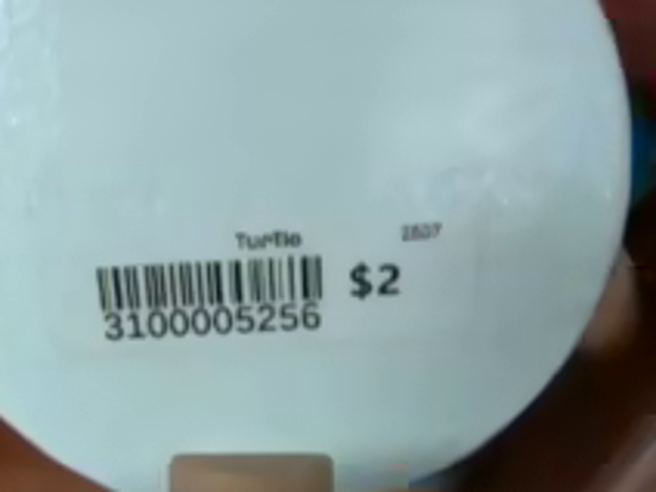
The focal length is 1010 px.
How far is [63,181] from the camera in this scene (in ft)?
0.239

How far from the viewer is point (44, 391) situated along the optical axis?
0.254 ft

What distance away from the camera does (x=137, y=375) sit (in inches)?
3.01

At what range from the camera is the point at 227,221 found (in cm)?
7.4

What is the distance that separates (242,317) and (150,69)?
19mm

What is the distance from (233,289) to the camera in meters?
0.075

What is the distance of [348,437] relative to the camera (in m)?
0.078

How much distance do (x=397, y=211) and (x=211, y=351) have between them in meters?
0.017

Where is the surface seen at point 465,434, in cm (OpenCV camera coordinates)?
(1.1, 1.5, 7.9)

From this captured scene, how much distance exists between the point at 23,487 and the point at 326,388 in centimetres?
10.4

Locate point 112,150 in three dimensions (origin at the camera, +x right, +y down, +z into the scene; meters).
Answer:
(-0.016, -0.007, 0.072)

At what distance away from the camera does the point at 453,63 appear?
0.071 meters

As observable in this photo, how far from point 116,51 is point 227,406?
0.028 metres

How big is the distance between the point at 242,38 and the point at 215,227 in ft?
0.044

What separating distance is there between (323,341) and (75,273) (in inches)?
0.76

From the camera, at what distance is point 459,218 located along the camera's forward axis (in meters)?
0.074

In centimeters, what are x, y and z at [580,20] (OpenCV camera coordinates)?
(1.7, -1.5, 7.2)

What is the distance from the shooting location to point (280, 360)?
76mm
